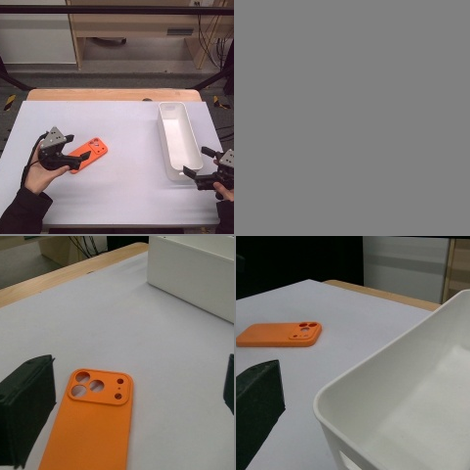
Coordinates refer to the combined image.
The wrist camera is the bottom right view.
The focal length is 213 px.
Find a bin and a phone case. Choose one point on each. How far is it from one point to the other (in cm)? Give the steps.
Bin: pixel (433, 382), depth ≈ 27.4 cm
Phone case: pixel (279, 334), depth ≈ 38.9 cm
Difference in the image plane ≈ 25.7 cm
Depth difference = 38.9 − 27.4 = 11.5 cm
Straight-line distance = √(difference in the image plane² + depth difference²) = √(25.7² + 11.5²) = 28.2 cm
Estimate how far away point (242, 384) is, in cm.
6.7
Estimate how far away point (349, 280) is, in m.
1.598
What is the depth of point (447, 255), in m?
1.349
